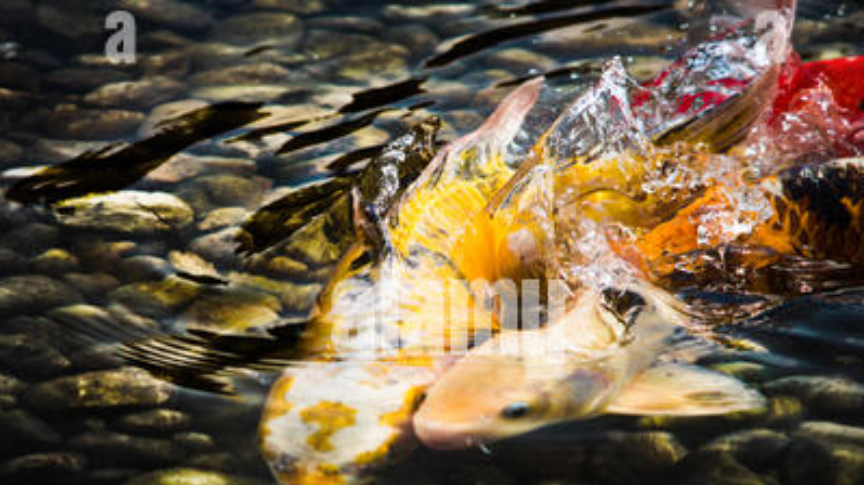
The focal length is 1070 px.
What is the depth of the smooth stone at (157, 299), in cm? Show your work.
Edge pixels: (110, 301), (204, 286)
Actual size ≈ 26.7 cm
Apparent size = √((204 - 110)² + (301 - 286)²) = 95 px
Depth = focal length · actual size / apparent size = 1070 · 26.7 / 95 = 300.7 cm
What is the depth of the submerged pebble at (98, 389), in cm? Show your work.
Edge pixels: (24, 396), (169, 387)
Actual size ≈ 35.1 cm
Apparent size = √((169 - 24)² + (396 - 387)²) = 145 px
Depth = focal length · actual size / apparent size = 1070 · 35.1 / 145 = 259.0 cm
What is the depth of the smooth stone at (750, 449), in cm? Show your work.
Edge pixels: (707, 443), (773, 466)
Actual size ≈ 15.8 cm
Apparent size = √((773 - 707)² + (466 - 443)²) = 70 px
Depth = focal length · actual size / apparent size = 1070 · 15.8 / 70 = 241.5 cm
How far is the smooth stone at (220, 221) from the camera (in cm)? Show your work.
Edge pixels: (195, 222), (251, 214)
Actual size ≈ 17.7 cm
Apparent size = √((251 - 195)² + (222 - 214)²) = 57 px
Depth = focal length · actual size / apparent size = 1070 · 17.7 / 57 = 332.3 cm
